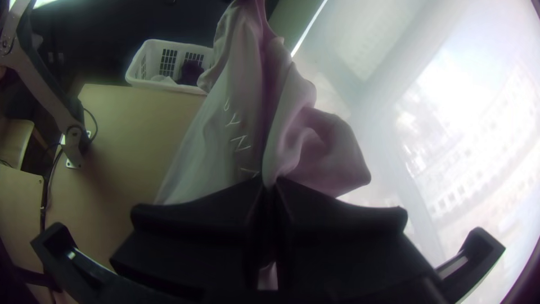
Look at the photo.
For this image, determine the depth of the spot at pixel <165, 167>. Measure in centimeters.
41.8 centimeters
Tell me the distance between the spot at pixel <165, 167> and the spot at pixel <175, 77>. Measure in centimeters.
68.1 centimeters
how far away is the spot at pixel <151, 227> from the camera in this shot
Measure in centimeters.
3.9 centimeters
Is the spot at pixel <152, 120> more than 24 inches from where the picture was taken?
No
